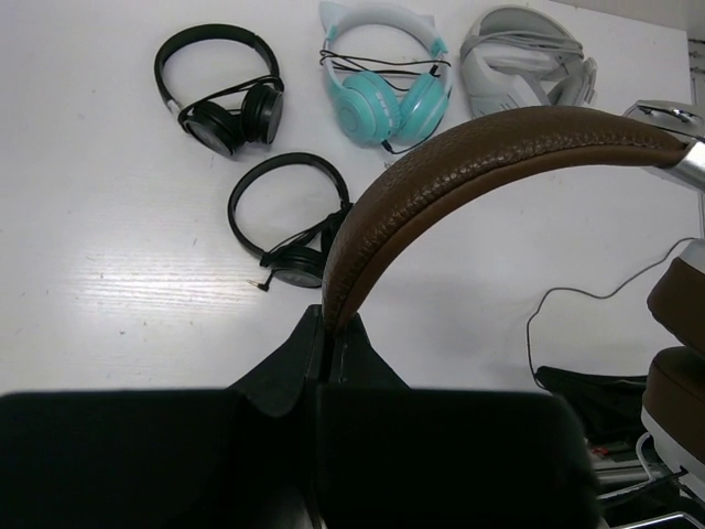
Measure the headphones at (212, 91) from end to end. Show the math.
Physical span ~ 14.2 cm
Opposite edges: (167, 106), (278, 70)
Apparent span = sqrt((278 - 167)**2 + (106 - 70)**2) = 117 px
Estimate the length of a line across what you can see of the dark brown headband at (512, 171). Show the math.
Physical span ~ 8.1 cm
Opposite edges: (327, 264), (622, 117)
Apparent span = sqrt((622 - 327)**2 + (264 - 117)**2) = 330 px
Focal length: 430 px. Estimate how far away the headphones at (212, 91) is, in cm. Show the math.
Distance from the camera = focal length * physical span / apparent span = 430 * 14.2 / 117 = 52.2 cm
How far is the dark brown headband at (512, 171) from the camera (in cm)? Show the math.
Distance from the camera = focal length * physical span / apparent span = 430 * 8.1 / 330 = 10.6 cm
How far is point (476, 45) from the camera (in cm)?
57.9
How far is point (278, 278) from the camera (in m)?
0.529
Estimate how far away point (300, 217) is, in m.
0.553
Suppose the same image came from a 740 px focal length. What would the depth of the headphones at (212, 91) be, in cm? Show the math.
Distance from the camera = focal length * physical span / apparent span = 740 * 14.2 / 117 = 89.8 cm
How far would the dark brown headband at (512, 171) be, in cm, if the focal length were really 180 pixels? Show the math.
Distance from the camera = focal length * physical span / apparent span = 180 * 8.1 / 330 = 4.4 cm
